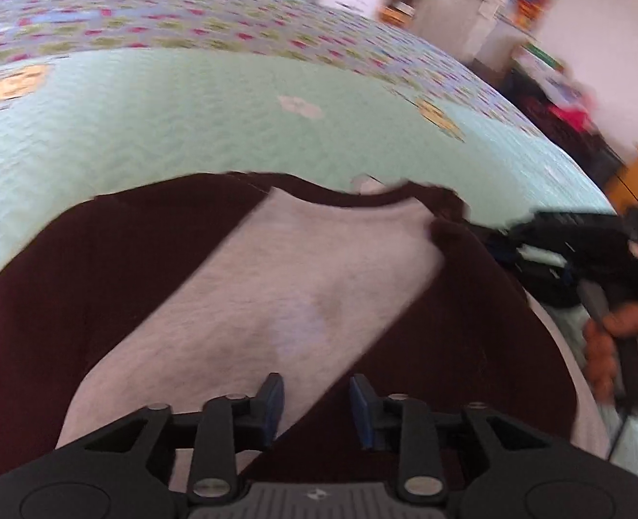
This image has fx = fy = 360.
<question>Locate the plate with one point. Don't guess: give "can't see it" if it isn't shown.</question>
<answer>can't see it</answer>
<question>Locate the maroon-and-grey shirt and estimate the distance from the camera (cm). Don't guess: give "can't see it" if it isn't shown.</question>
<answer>(275, 286), 18.0cm</answer>
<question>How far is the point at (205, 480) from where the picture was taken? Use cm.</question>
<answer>Its depth is about 6.0cm.</answer>
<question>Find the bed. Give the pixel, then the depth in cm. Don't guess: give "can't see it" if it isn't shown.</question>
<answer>(130, 126), 25.6cm</answer>
